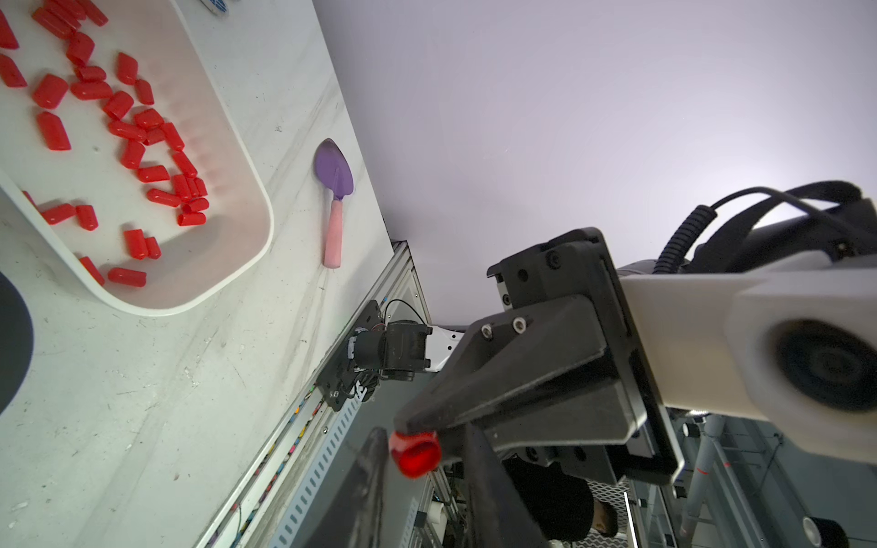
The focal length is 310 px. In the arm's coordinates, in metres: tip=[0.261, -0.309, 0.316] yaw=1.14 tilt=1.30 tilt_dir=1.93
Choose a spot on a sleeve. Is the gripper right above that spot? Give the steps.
Sleeve: at (417, 454)
Spot straight below the gripper: (431, 444)
Offset right in the image ≈ -0.005 m
Offset up in the image ≈ -0.002 m
Image right, in the arm's axes = (cos(yaw), sin(yaw)) = (cos(1.14), sin(1.14)) = (0.418, 0.909)
Image up, in the arm's axes = (-sin(yaw), cos(yaw)) = (-0.909, 0.418)
Move = offset right * image right + offset up * image up = -0.005 * (0.418, 0.909) + (-0.002) * (-0.909, 0.418) = (0.000, -0.005) m
Target = tip + move = (0.261, -0.309) + (0.000, -0.005) = (0.261, -0.314) m
Length of the move = sqrt(0.000^2 + (-0.005)^2) = 0.005 m
Lined up (within 0.02 m)? 0.005 < 0.02, so yes
